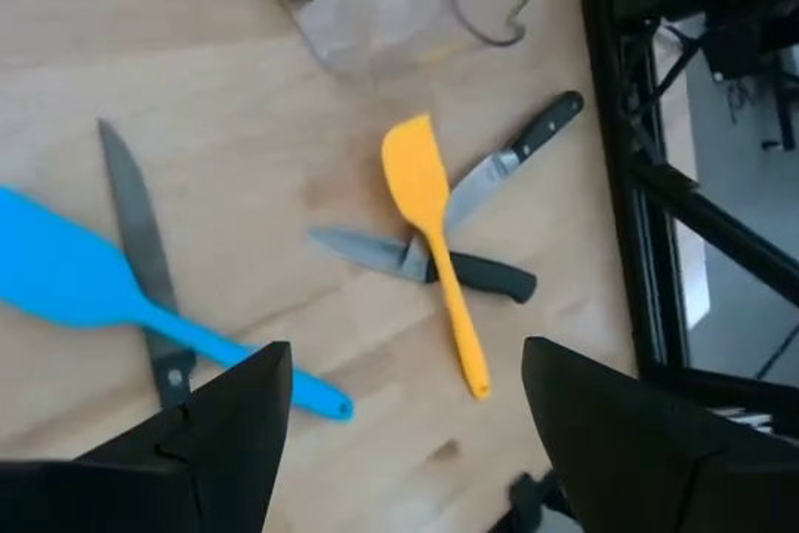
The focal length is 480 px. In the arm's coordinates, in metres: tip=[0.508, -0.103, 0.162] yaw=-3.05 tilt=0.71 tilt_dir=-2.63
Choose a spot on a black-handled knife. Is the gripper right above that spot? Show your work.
Black-handled knife: pixel (142, 253)
Spot straight below the gripper: (182, 290)
Gap right in the picture ≈ -0.018 m
Gap up in the picture ≈ 0.019 m
Picture right, in the arm's axes = (cos(yaw), sin(yaw)) = (cos(-3.05), sin(-3.05)) = (-0.996, -0.091)
Picture up, in the arm's axes = (-sin(yaw), cos(yaw)) = (0.091, -0.996)
Move = gap right * picture right + gap up * picture up = -0.018 * (-0.996, -0.091) + 0.019 * (0.091, -0.996) = (0.020, -0.017) m
Target = tip + move = (0.508, -0.103) + (0.020, -0.017) = (0.528, -0.120) m
Length of the move = sqrt(0.020^2 + (-0.017)^2) = 0.026 m
Lined up (within 0.02 m)? 0.026 >= 0.02, so no
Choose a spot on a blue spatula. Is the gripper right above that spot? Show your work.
Blue spatula: pixel (58, 274)
Spot straight below the gripper: (182, 290)
Gap right in the picture ≈ -0.053 m
Gap up in the picture ≈ 0.012 m
Picture right, in the arm's axes = (cos(yaw), sin(yaw)) = (cos(-3.05), sin(-3.05)) = (-0.996, -0.091)
Picture up, in the arm's axes = (-sin(yaw), cos(yaw)) = (0.091, -0.996)
Move = gap right * picture right + gap up * picture up = -0.053 * (-0.996, -0.091) + 0.012 * (0.091, -0.996) = (0.054, -0.007) m
Target = tip + move = (0.508, -0.103) + (0.054, -0.007) = (0.562, -0.110) m
Length of the move = sqrt(0.054^2 + (-0.007)^2) = 0.054 m
Lined up (within 0.02 m)? 0.054 >= 0.02, so no
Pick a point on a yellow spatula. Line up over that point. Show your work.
Yellow spatula: pixel (429, 222)
Spot straight below the gripper: (182, 290)
Gap right in the picture ≈ 0.142 m
Gap up in the picture ≈ 0.033 m
Picture right, in the arm's axes = (cos(yaw), sin(yaw)) = (cos(-3.05), sin(-3.05)) = (-0.996, -0.091)
Picture up, in the arm's axes = (-sin(yaw), cos(yaw)) = (0.091, -0.996)
Move = gap right * picture right + gap up * picture up = 0.142 * (-0.996, -0.091) + 0.033 * (0.091, -0.996) = (-0.138, -0.046) m
Target = tip + move = (0.508, -0.103) + (-0.138, -0.046) = (0.370, -0.149) m
Length of the move = sqrt((-0.138)^2 + (-0.046)^2) = 0.145 m
Lined up to begin with (within 0.02 m)? 0.145 >= 0.02, so no
